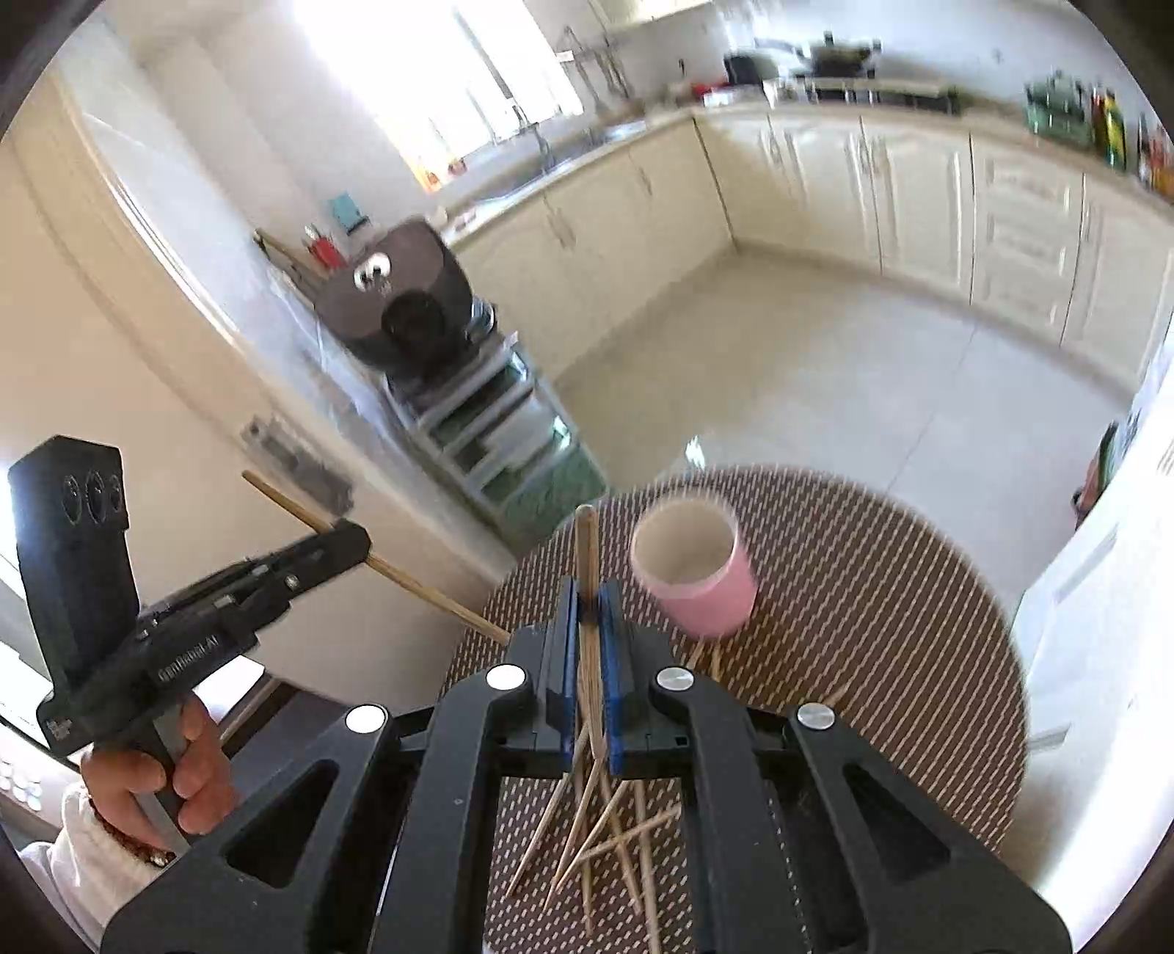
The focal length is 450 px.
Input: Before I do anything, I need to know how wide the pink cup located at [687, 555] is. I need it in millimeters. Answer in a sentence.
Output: From the image, the width of the pink cup located at [687, 555] is estimated at 76 millimeters.
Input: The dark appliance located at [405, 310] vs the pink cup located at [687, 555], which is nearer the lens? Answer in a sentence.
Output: Of the dark appliance located at [405, 310] and the pink cup located at [687, 555], the lower depth value goes to the pink cup.
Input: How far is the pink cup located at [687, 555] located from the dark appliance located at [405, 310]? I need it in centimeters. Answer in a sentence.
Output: The direct distance between the pink cup located at [687, 555] and the dark appliance located at [405, 310] works out to 67.9 centimeters.
